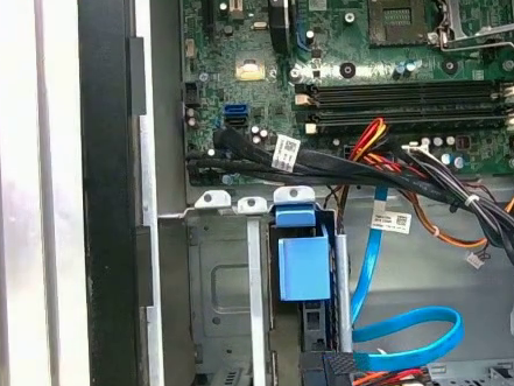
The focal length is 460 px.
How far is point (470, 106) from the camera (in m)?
0.33
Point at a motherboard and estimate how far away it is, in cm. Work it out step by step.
Pixel: (329, 21)
Edges: (184, 43), (511, 43)
Span in pixels = 511 − 184 = 327 px
True span ≈ 23.1 cm
Depth = focal length × true span ÷ span in pixels = 460 × 23.1 ÷ 327 = 32.5 cm
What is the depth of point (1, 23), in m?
0.36
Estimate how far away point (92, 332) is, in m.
0.18
